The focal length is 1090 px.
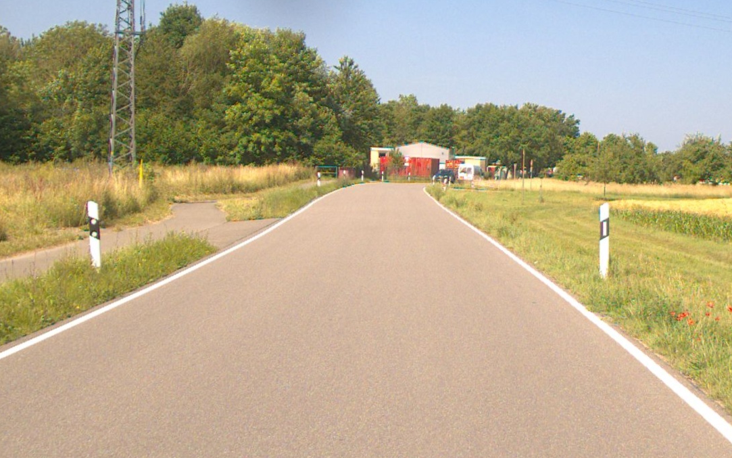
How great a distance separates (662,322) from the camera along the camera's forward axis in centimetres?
1015

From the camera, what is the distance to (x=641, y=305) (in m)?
11.4

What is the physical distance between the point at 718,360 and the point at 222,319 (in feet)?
18.0

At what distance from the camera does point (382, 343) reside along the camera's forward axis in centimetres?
1009

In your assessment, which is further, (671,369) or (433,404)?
(671,369)

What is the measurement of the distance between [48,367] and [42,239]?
631 inches

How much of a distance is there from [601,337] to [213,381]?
3.94 m

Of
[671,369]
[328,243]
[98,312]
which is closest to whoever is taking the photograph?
[671,369]

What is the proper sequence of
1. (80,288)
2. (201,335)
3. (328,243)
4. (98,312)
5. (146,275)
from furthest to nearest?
(328,243)
(146,275)
(80,288)
(98,312)
(201,335)

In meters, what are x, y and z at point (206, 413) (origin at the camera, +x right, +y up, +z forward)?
(-1.02, -1.13, 7.28)

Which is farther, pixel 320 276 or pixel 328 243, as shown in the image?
pixel 328 243

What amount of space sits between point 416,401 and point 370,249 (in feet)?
47.4

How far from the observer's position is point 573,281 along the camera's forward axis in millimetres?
14952

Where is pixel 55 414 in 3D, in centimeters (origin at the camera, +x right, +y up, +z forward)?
(-199, -113, 736)

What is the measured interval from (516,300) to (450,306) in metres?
1.02

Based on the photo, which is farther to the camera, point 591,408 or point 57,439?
point 591,408

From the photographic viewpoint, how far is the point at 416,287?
15.0 meters

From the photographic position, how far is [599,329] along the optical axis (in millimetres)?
10814

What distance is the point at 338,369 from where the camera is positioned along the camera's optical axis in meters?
8.76

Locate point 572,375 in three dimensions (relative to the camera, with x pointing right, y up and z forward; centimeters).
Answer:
(160, -108, 839)

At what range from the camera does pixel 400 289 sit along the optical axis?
1451 centimetres

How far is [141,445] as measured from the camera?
20.9ft

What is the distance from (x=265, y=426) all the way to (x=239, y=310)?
18.7 ft
